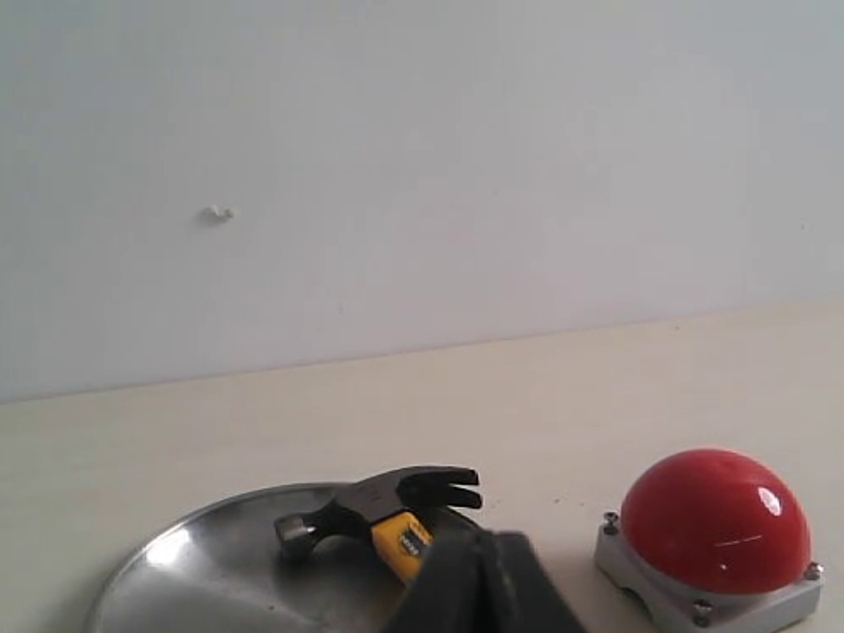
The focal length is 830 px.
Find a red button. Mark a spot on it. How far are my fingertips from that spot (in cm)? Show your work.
Where the fingertips would meet: pixel (483, 594), depth ≈ 12.0 cm
Red button: pixel (710, 518), depth ≈ 38.9 cm
Forward = object depth - fingertip depth = 38.9 - 12.0 = 26.9 cm
Right of the fingertips ≈ 10.9 cm
Down from the fingertips ≈ 3.6 cm
Total distance = √(forward² + right² + down²) = √(26.9² + 10.9² + 3.6²) = 29.2 cm
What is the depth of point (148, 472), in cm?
51.0
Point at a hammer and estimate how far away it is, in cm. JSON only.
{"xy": [375, 509], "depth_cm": 44.0}
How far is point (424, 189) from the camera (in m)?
0.627
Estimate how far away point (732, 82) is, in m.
0.688
